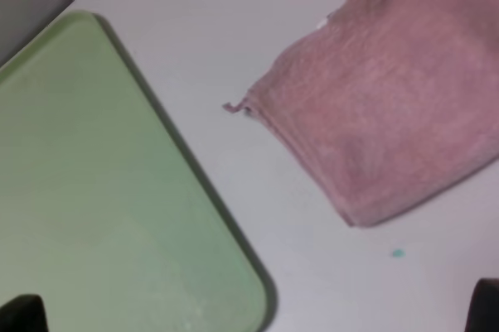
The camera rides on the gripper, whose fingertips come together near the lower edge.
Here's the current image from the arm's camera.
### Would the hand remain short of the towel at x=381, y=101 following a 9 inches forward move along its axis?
Yep.

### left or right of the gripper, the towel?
right

